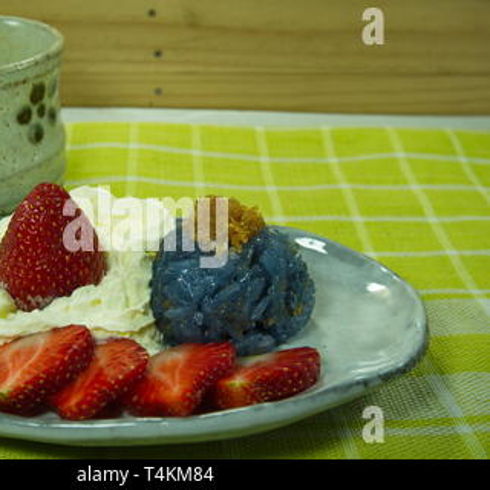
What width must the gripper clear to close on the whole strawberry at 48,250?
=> 37 mm
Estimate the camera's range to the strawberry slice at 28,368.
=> 392 mm
